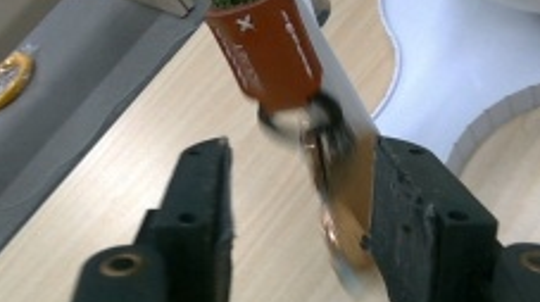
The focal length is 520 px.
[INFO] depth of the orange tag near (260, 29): 140 millimeters
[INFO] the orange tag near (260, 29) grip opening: 22 millimeters
